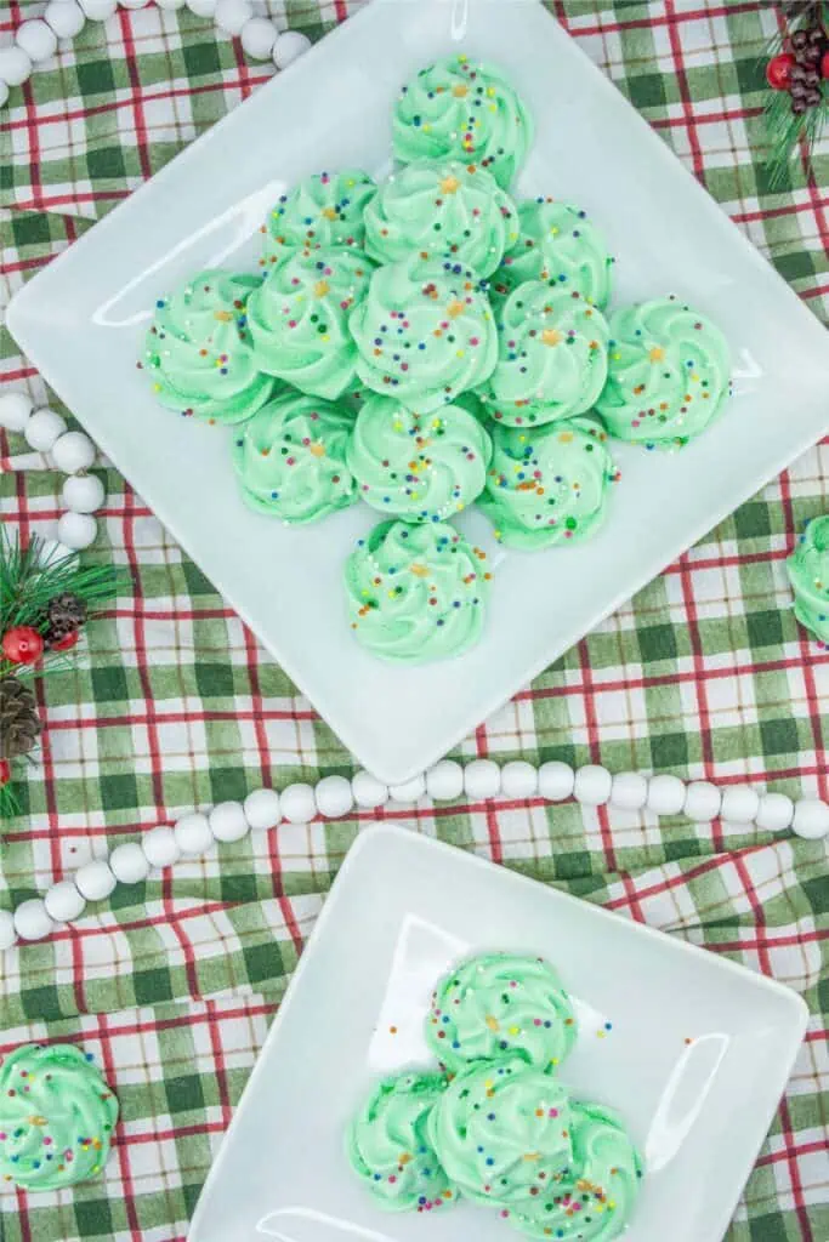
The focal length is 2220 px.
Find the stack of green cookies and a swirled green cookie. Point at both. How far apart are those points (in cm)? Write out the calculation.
Stack of green cookies: pixel (432, 363), depth ≈ 71.7 cm
Swirled green cookie: pixel (206, 349), depth ≈ 74.1 cm
Difference across the image ≈ 7.6 cm
Depth difference = 74.1 - 71.7 = 2.4 cm
Straight-line distance = sqrt(difference across the image^2 + depth difference^2) = sqrt(7.6^2 + 2.4^2) = 8.0 cm
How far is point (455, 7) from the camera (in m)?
0.759
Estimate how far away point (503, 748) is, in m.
0.793
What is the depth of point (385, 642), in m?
0.746
